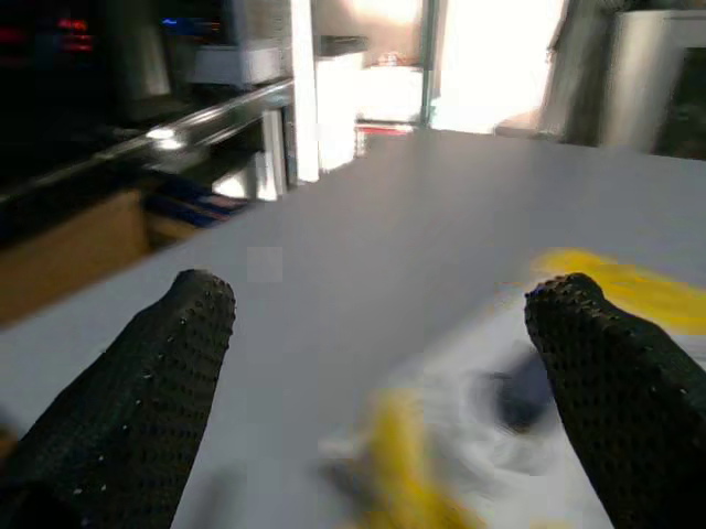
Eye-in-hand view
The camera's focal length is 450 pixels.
Input: I'd like to know the distance between the point at <158, 182> and the point at <580, 431>. Answer in millimeters. No need to be exact.
Output: 1073 millimetres
Input: What is the distance between the camera and the point at <313, 489>, in millimeters? No need to be exact.
Output: 183 millimetres
Input: For this image, determine the depth of the point at <601, 341>. Answer in millimeters. No need to be exact.
Output: 75 millimetres
Input: From where the camera is, is the point at <581, 441> the more distant one compared to the point at <445, 504>?
Output: no
Input: Please compare the point at <110, 373> and the point at <158, 182> and say which is nearer to the camera.
Output: the point at <110, 373>
